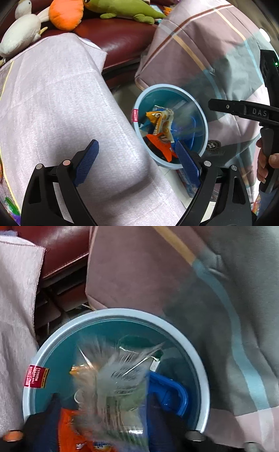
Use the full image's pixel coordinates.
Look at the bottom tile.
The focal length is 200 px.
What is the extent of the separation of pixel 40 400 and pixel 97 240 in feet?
0.767

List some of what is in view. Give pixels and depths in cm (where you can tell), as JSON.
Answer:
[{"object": "blue bin", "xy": [201, 385], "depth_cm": 22.6}, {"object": "clear wrapper", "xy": [118, 395]}]

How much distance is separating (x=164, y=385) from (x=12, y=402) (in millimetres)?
204

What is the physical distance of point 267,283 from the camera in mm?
117

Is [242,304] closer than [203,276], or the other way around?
[242,304]

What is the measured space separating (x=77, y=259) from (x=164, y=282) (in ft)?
0.920

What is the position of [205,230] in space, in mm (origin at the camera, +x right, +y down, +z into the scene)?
(57, -87, 142)

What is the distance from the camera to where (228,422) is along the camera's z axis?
0.206m

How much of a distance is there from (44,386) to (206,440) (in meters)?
0.245

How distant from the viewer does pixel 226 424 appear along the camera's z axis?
0.212m

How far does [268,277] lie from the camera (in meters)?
0.114

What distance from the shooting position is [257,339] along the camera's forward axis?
0.140 metres

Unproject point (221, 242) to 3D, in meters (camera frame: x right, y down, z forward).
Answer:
(0.066, -0.075, 0.136)

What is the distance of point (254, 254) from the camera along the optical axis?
0.114 metres

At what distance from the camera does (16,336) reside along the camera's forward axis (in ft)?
0.909

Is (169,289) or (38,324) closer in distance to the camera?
(169,289)

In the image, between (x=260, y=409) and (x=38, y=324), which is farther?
(x=38, y=324)

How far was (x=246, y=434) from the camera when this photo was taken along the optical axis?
165 mm
